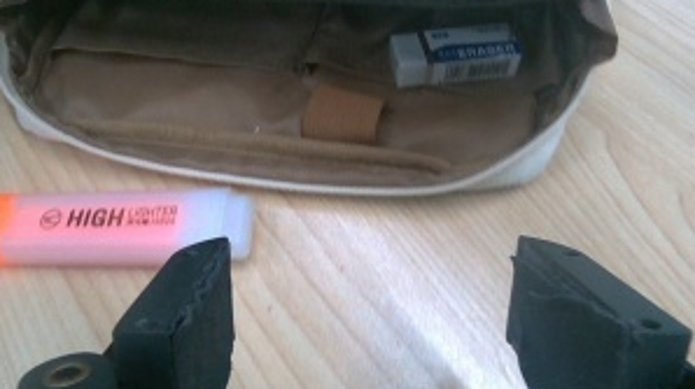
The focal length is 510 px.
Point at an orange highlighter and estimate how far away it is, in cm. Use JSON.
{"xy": [101, 227], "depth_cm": 15.8}
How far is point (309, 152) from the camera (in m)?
0.171
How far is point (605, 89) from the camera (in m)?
0.185
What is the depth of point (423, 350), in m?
0.145
